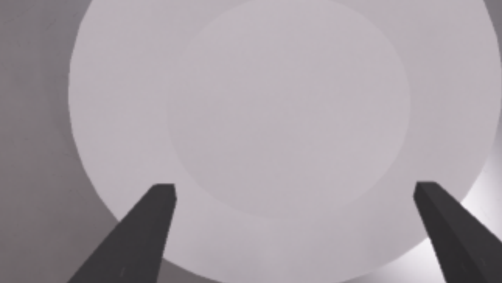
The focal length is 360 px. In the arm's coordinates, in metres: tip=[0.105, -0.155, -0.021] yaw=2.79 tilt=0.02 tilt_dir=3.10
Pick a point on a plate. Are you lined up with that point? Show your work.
Plate: at (286, 84)
Spot straight below the gripper: (285, 105)
Error right in the picture ≈ 0.001 m
Error up in the picture ≈ 0.012 m
Picture right, in the arm's axes = (cos(yaw), sin(yaw)) = (cos(2.79), sin(2.79)) = (-0.939, 0.344)
Picture up, in the arm's axes = (-sin(yaw), cos(yaw)) = (-0.344, -0.939)
Move = error right · picture right + error up · picture up = 0.001 · (-0.939, 0.344) + 0.012 · (-0.344, -0.939) = (-0.005, -0.011) m
Goal = tip + move = (0.105, -0.155) + (-0.005, -0.011) = (0.100, -0.166) m
Length of the move = √((-0.005)² + (-0.011)²) = 0.012 m
Lined up (within 0.02 m)? 0.012 < 0.02, so yes
